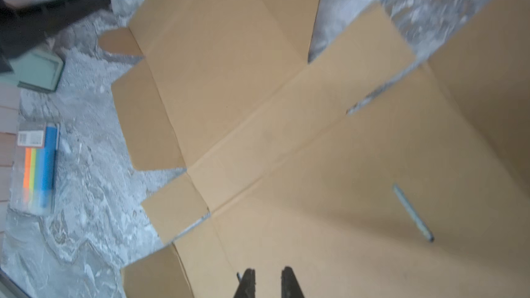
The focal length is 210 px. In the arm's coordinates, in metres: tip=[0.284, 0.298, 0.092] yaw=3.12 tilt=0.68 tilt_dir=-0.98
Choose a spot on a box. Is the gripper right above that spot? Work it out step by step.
Box: pixel (338, 172)
Where the gripper would land: (306, 236)
Error right in the picture ≈ 0.025 m
Error up in the picture ≈ 0.048 m
Picture right, in the arm's axes = (cos(yaw), sin(yaw)) = (cos(3.12), sin(3.12)) = (-1.000, 0.022)
Picture up, in the arm's axes = (-sin(yaw), cos(yaw)) = (-0.022, -1.000)
Move = error right × picture right + error up × picture up = 0.025 × (-1.000, 0.022) + 0.048 × (-0.022, -1.000) = (-0.026, -0.047) m
Goal = tip + move = (0.284, 0.298) + (-0.026, -0.047) = (0.258, 0.251) m
Distance to move = √((-0.026)² + (-0.047)²) = 0.054 m
Lined up (within 0.02 m)? 0.054 ≥ 0.02, so no
